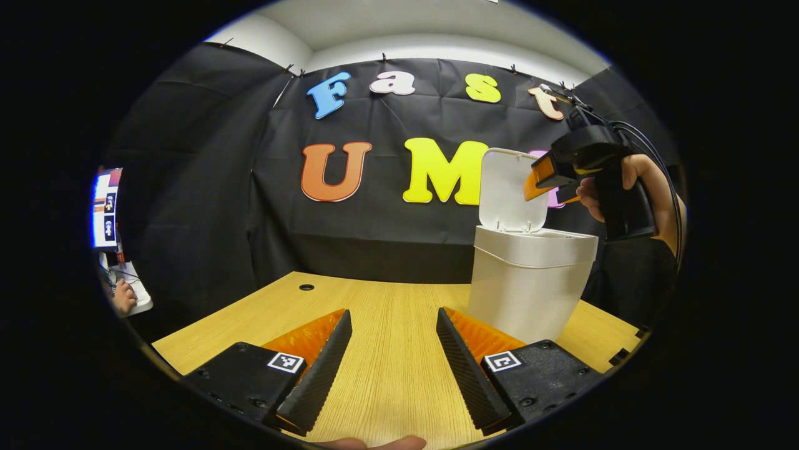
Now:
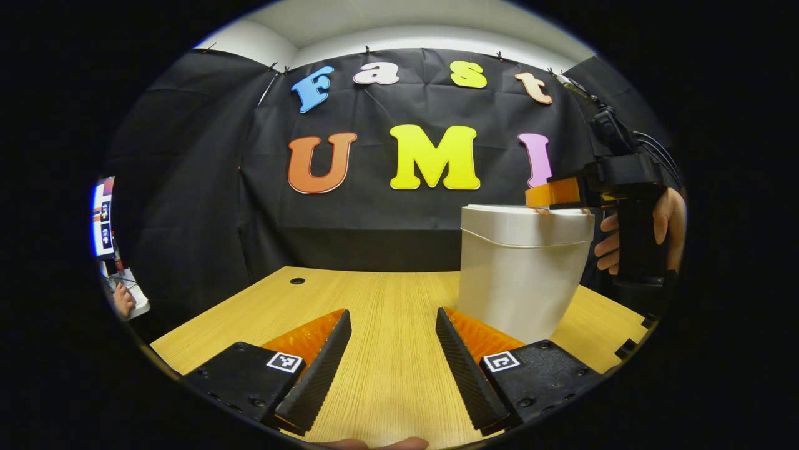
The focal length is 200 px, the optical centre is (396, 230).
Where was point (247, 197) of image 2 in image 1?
[258, 200]
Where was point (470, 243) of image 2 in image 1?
[482, 259]
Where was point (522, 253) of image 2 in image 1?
[529, 271]
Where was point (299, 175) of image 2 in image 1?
[313, 182]
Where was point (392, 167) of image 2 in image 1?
[405, 179]
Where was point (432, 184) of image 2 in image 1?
[443, 198]
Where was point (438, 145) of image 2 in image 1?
[451, 160]
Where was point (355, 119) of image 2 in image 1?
[370, 128]
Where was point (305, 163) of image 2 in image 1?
[319, 170]
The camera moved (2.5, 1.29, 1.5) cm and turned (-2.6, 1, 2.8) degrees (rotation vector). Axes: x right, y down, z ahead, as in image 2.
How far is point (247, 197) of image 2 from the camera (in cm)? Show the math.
Match in image 1: (258, 200)
Lens distortion: too large to triangulate
Depth ≈ 66.2 cm
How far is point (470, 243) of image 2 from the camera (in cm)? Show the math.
Match in image 1: (482, 259)
Lens distortion: small
With the camera's turn undone = (482, 259) rotated by (2.6, -1, -2.8) degrees = (479, 246)
Shift in x = 479 − 470 = 9 px, too small to triangulate
Depth ≈ 30.4 cm
